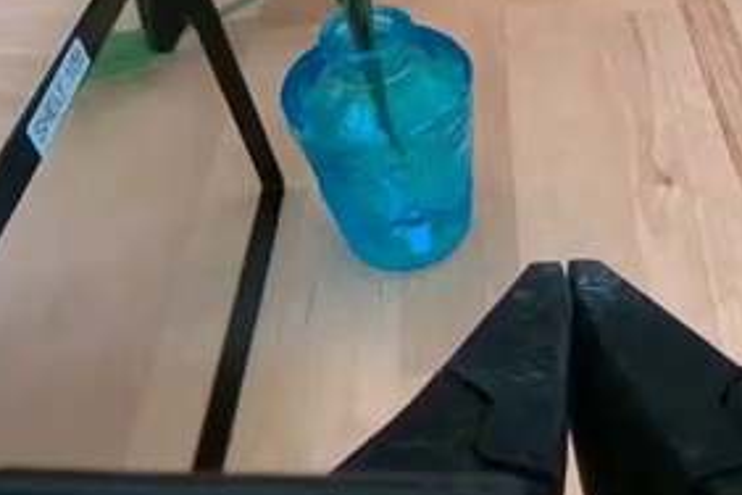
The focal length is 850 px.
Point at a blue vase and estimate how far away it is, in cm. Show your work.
Location: (385, 148)
Opposite edges: (298, 139), (472, 139)
Size in the image = 472 − 298 = 174 px
Physical size ≈ 6.4 cm
Distance from the camera = focal length × physical size ÷ size in the image = 850 × 6.4 ÷ 174 = 31.3 cm
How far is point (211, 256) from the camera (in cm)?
36.6
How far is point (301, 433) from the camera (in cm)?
29.9
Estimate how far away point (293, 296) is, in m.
0.345
